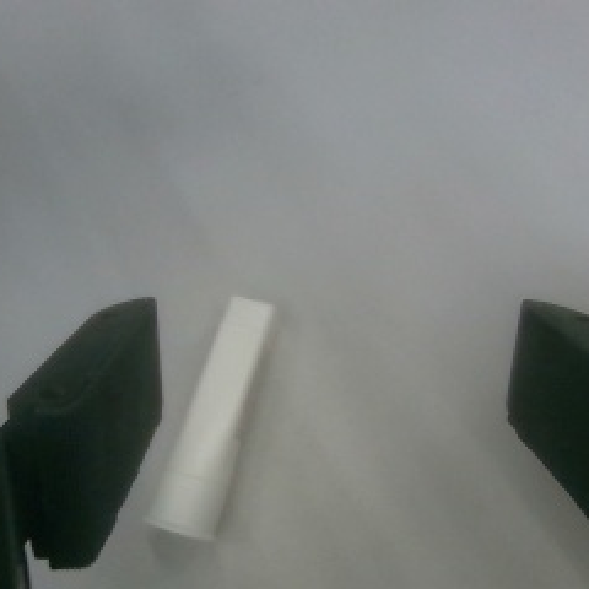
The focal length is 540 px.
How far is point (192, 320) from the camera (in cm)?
23.3
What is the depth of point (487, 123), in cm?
26.9
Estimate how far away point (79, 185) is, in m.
0.27
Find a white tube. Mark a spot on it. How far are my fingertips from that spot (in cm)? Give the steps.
Where the fingertips would meet: pixel (328, 325), depth ≈ 11.2 cm
White tube: pixel (197, 474), depth ≈ 18.5 cm
Ahead = object depth − fingertip depth = 18.5 − 11.2 = 7.3 cm
Right of the fingertips ≈ -4.0 cm
Down from the fingertips ≈ 5.6 cm
Distance = √(ahead² + right² + down²) = √(7.3² + (-4.0)² + 5.6²) = 10.0 cm
